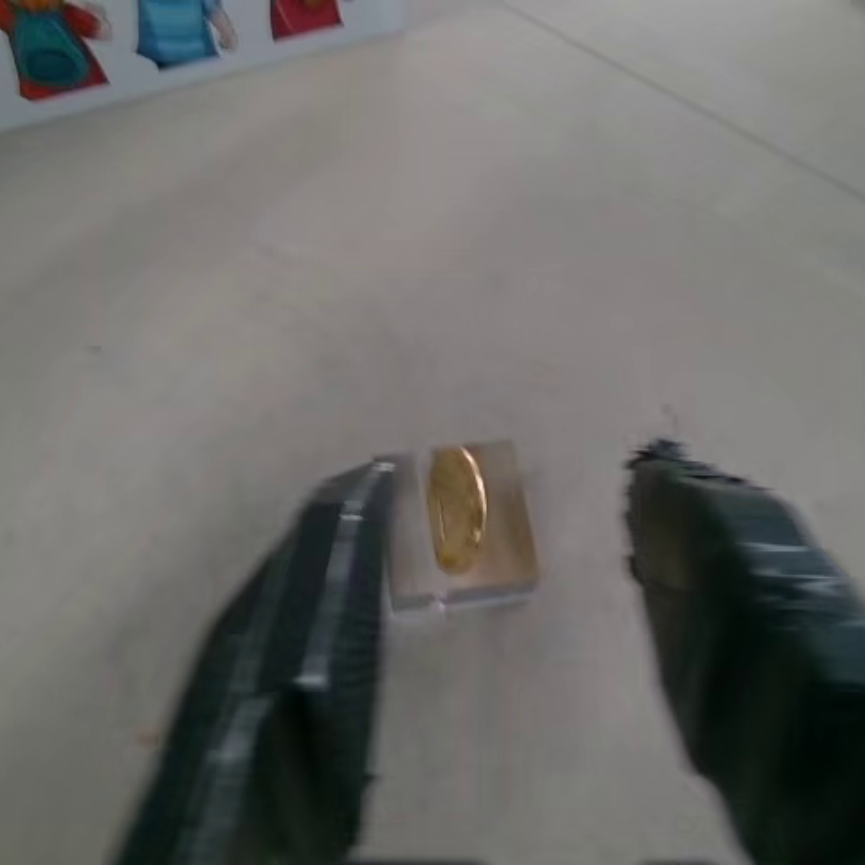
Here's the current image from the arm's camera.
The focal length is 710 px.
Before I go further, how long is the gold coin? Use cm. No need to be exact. 3cm
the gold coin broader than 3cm no
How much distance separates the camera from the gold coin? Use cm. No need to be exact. 15cm
